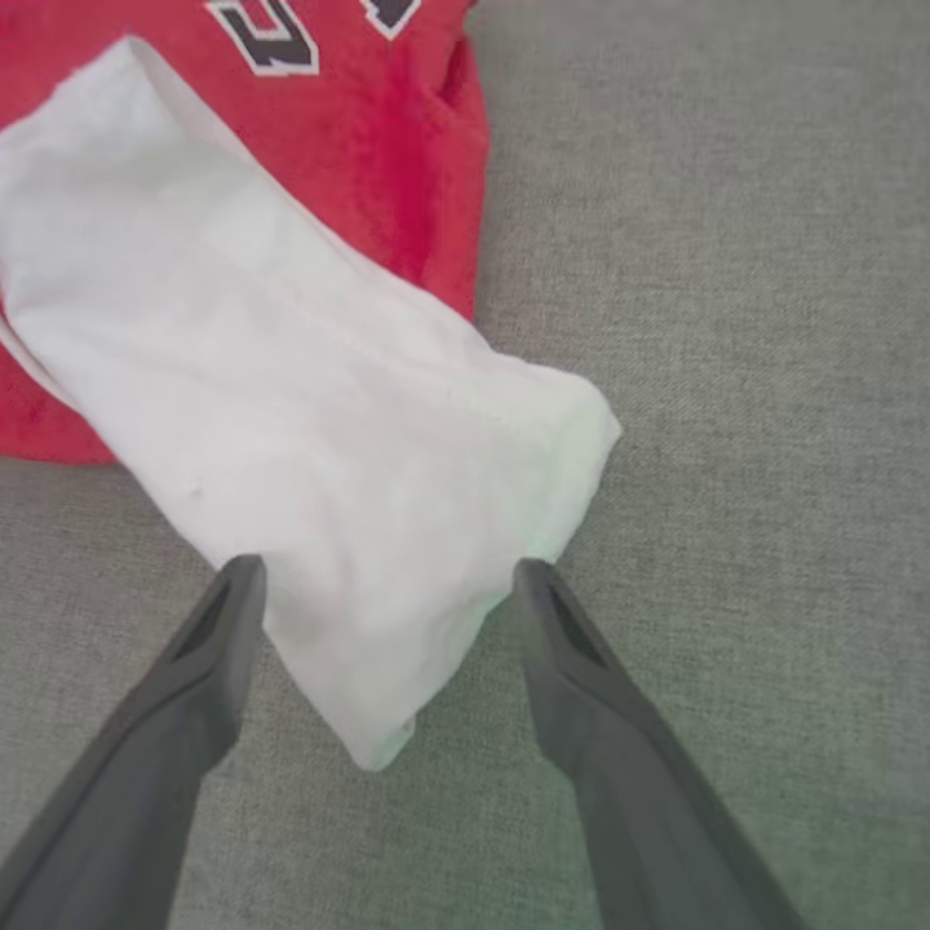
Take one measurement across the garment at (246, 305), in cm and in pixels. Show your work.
Physical span ~ 11.9 cm
Edges: (60, 85), (497, 601)
Span in pixels = sqrt((497 - 60)**2 + (601 - 85)**2) = 676 px
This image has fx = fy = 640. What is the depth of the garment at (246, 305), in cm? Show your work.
Depth = focal length * physical span / span in pixels = 640 * 11.9 / 676 = 11.3 cm
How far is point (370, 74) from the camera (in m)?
0.16
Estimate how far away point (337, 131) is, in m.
0.16
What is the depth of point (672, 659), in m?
0.12
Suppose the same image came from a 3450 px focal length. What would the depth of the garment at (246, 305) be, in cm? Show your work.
Depth = focal length * physical span / span in pixels = 3450 * 11.9 / 676 = 60.7 cm
